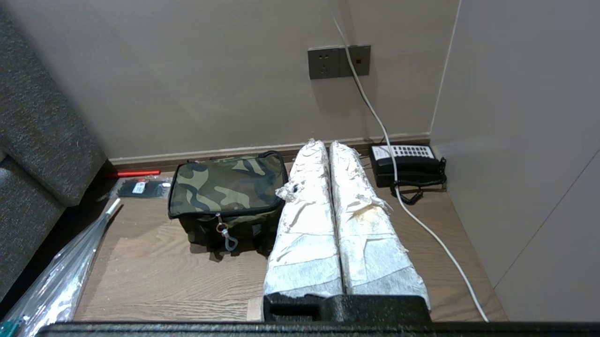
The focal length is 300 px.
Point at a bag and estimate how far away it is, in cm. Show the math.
Position in the image: (226, 205)
Edge pixels: (223, 245), (230, 157)
Span in pixels = sqrt((230 - 223)^2 + (245 - 157)^2) = 88 px
Actual span: about 24.8 cm
Depth = focal length * actual span / span in pixels = 300 * 24.8 / 88 = 84.5 cm
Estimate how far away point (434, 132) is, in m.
0.99
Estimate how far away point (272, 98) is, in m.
0.93
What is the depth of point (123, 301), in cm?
78.0
